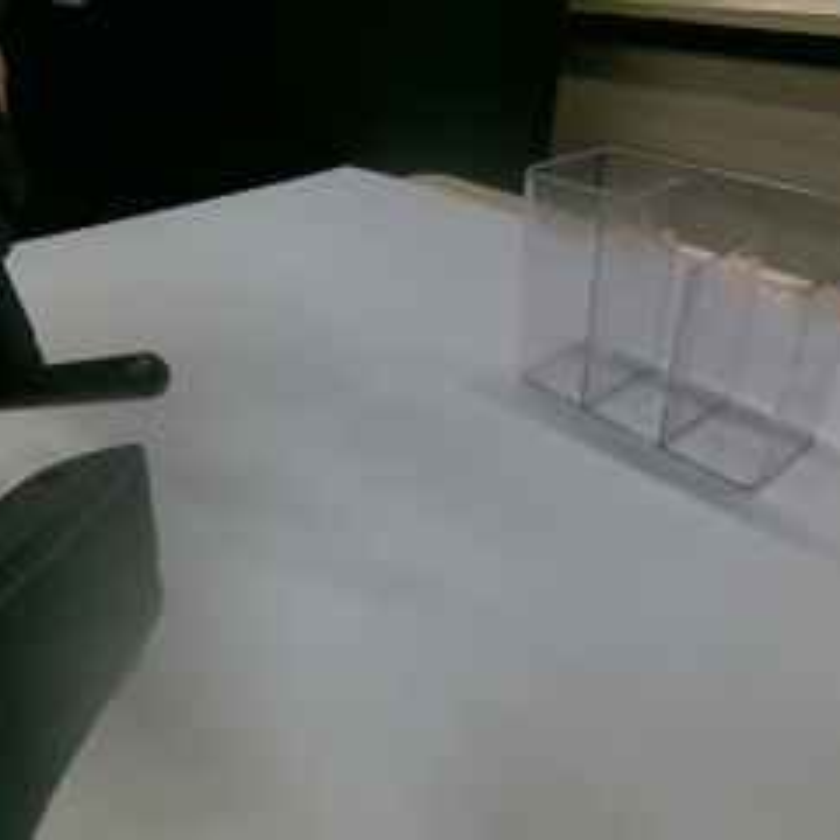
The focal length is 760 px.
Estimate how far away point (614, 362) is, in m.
0.318
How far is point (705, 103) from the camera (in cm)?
149.8
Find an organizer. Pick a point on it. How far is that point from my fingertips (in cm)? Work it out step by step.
Where the fingertips would meet: at (516, 462), depth: about 11.2 cm
Organizer: at (691, 260), depth: about 27.4 cm
Forward = object depth - fingertip depth = 27.4 - 11.2 = 16.2 cm
Right of the fingertips: about 7.6 cm
Down from the fingertips: about -6.3 cm
Straight-line distance = sqrt(forward^2 + right^2 + down^2) = sqrt(16.2^2 + 7.6^2 + (-6.3)^2) = 19.0 cm
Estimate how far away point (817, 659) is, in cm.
22.6
